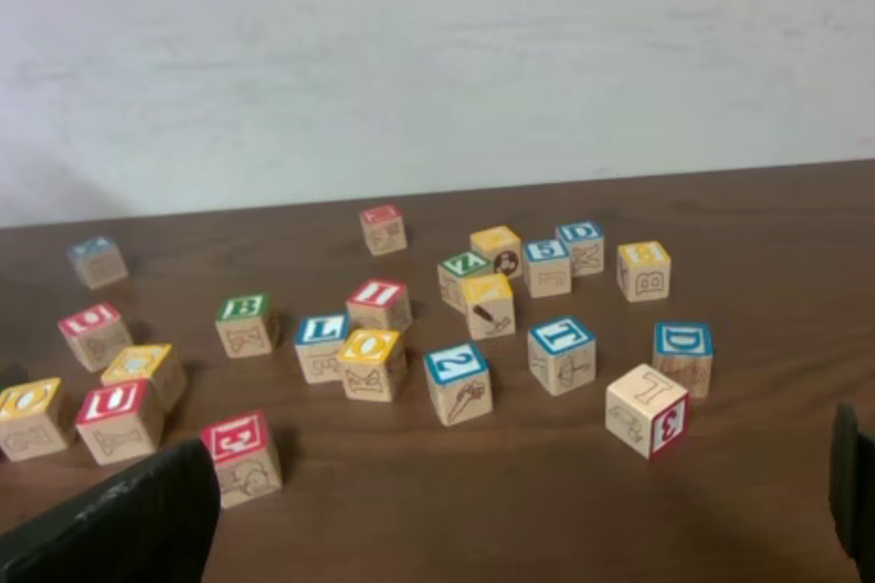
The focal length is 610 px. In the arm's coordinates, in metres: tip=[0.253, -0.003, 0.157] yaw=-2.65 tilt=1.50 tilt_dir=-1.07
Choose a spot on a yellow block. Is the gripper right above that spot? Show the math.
Yellow block: pixel (25, 400)
Spot straight below the gripper: below the image
Gap right in the image ≈ -0.283 m
Gap up in the image ≈ 0.189 m
Image right, in the arm's axes = (cos(yaw), sin(yaw)) = (cos(-2.65), sin(-2.65)) = (-0.882, -0.472)
Image up, in the arm's axes = (-sin(yaw), cos(yaw)) = (0.472, -0.882)
Move = gap right × image right + gap up × image up = -0.283 × (-0.882, -0.472) + 0.189 × (0.472, -0.882) = (0.339, -0.033) m
New position = tip + move = (0.253, -0.003) + (0.339, -0.033) = (0.592, -0.036) m
Distance to move = √(0.339² + (-0.033)²) = 0.341 m
Lined up (within 0.02 m)? 0.341 ≥ 0.02, so no
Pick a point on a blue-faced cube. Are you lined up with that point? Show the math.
Blue-faced cube: pixel (561, 344)
Spot straight below the gripper: below the image
Gap right in the image ≈ 0.010 m
Gap up in the image ≈ 0.218 m
Image right, in the arm's axes = (cos(yaw), sin(yaw)) = (cos(-2.65), sin(-2.65)) = (-0.882, -0.472)
Image up, in the arm's axes = (-sin(yaw), cos(yaw)) = (0.472, -0.882)
Move = gap right × image right + gap up × image up = 0.010 × (-0.882, -0.472) + 0.218 × (0.472, -0.882) = (0.094, -0.197) m
New position = tip + move = (0.253, -0.003) + (0.094, -0.197) = (0.347, -0.200) m
Distance to move = √(0.094² + (-0.197)²) = 0.218 m
Lined up (within 0.02 m)? 0.218 ≥ 0.02, so no
